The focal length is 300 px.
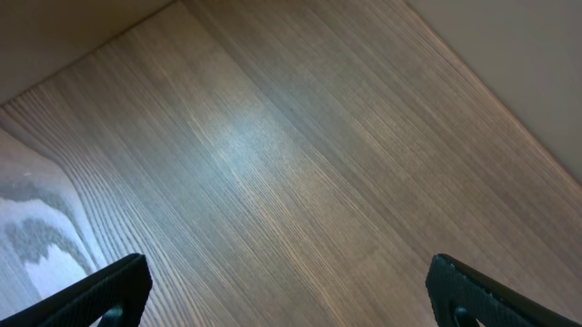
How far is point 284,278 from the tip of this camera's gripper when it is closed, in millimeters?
301

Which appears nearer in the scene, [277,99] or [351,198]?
[351,198]

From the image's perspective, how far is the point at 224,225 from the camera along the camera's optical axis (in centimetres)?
38.7

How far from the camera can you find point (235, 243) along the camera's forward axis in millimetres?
382

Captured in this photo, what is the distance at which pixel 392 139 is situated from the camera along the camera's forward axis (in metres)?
0.420

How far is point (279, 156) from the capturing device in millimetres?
410

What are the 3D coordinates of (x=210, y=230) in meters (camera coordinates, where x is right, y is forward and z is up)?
(-0.106, 0.385, -0.086)

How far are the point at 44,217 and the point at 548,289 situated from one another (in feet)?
2.187

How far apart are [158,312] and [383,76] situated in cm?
44.4

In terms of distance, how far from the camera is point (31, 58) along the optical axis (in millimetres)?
387

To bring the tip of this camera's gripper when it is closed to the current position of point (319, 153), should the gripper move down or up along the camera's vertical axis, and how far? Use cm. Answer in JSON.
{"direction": "up", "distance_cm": 4.8}

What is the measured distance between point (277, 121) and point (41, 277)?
36.3 cm

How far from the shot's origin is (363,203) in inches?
15.69

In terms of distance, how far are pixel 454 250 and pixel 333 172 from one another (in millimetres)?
190

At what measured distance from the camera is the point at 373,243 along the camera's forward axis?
0.387m

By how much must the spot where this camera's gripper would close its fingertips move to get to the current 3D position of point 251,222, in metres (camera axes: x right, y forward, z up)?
(-0.052, 0.294, -0.042)

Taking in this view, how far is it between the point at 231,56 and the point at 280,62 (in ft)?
0.243

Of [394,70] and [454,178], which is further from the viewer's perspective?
[394,70]

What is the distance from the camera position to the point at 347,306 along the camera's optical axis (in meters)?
0.369

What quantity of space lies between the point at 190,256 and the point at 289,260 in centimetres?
12.7

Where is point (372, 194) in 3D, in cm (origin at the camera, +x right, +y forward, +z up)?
(10.9, 40.1, -4.1)

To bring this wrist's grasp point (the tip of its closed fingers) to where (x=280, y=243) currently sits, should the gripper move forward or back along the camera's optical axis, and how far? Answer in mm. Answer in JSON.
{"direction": "forward", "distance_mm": 289}

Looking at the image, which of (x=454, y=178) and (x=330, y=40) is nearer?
(x=454, y=178)

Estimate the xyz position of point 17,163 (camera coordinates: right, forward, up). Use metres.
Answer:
(-0.374, 0.398, 0.002)

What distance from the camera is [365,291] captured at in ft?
1.227
